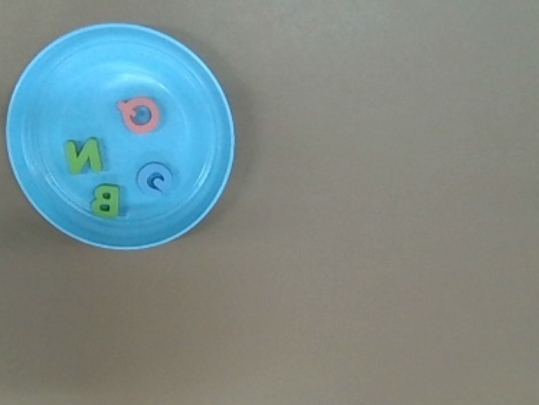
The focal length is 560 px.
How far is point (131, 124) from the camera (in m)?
0.496
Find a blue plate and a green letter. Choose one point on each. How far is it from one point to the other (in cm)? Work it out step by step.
Blue plate: at (121, 134), depth ~ 50.3 cm
Green letter: at (90, 156), depth ~ 50.2 cm
Offset in the image plane ~ 3.4 cm
Depth offset = 50.3 - 50.2 = 0.1 cm
Distance = sqrt(offset in the image plane**2 + depth offset**2) = sqrt(3.4**2 + 0.1**2) = 3.4 cm
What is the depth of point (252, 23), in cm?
48.0
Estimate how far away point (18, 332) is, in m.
0.566
